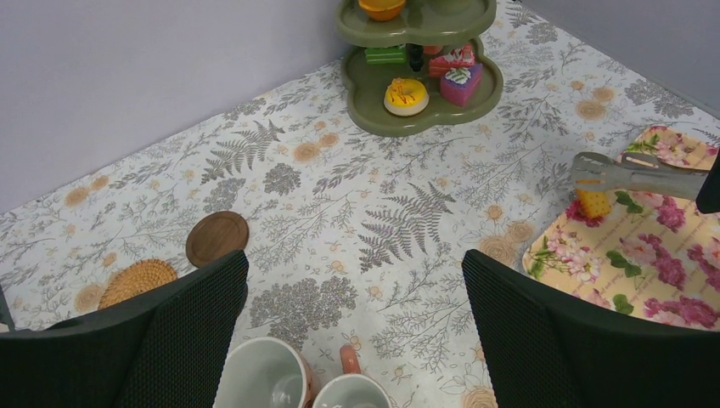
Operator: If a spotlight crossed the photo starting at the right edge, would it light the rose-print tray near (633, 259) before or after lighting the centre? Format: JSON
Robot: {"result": "before"}
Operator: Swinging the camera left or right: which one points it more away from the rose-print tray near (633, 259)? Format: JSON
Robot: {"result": "left"}
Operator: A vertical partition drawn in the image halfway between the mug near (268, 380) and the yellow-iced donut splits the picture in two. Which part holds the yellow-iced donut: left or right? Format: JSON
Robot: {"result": "right"}
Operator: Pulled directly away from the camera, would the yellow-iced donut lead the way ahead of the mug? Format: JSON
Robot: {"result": "yes"}
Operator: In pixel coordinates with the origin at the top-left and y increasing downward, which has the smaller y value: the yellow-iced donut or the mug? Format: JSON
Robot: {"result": "the yellow-iced donut"}
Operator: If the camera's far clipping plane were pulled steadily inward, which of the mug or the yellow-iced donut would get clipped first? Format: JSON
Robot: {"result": "the yellow-iced donut"}
